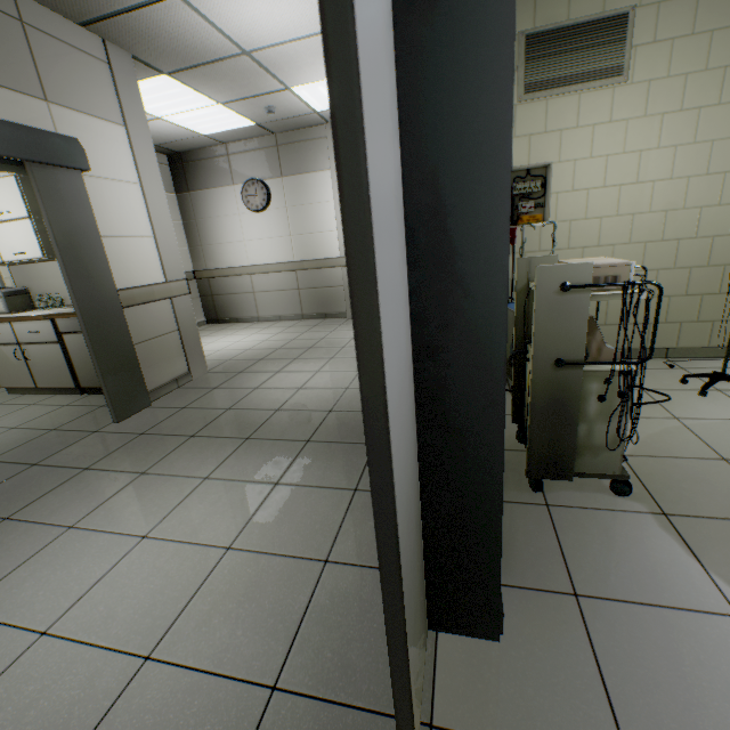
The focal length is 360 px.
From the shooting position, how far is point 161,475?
7.98ft

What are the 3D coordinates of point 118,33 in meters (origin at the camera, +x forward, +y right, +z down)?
(3.22, -2.18, -2.93)

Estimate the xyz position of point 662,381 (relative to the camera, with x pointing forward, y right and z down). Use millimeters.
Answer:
(3057, 2488, 139)

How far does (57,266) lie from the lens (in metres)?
4.33

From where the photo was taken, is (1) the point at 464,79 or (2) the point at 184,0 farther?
(2) the point at 184,0

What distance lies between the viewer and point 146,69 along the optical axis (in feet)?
12.6

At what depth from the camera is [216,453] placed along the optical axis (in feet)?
8.64

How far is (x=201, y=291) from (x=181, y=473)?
6227 mm

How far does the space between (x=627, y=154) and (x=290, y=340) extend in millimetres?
4559

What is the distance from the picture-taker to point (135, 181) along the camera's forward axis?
3.60 meters

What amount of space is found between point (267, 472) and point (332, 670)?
1.28 meters

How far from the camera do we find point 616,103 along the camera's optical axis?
303 cm

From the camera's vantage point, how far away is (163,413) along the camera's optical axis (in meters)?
3.44

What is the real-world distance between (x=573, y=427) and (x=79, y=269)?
12.2ft

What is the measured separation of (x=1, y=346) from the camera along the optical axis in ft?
13.7

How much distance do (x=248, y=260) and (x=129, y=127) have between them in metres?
3.76

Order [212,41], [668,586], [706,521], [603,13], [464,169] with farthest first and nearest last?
1. [212,41]
2. [603,13]
3. [706,521]
4. [668,586]
5. [464,169]

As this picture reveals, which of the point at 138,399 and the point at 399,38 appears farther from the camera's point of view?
the point at 138,399

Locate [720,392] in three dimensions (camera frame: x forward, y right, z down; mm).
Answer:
(2771, 2698, 212)

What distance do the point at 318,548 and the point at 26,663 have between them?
1.11m

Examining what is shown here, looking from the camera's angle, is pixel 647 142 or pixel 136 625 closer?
pixel 136 625

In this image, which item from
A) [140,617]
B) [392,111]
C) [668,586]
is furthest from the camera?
[140,617]

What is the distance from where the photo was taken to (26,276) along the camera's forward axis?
4492 mm
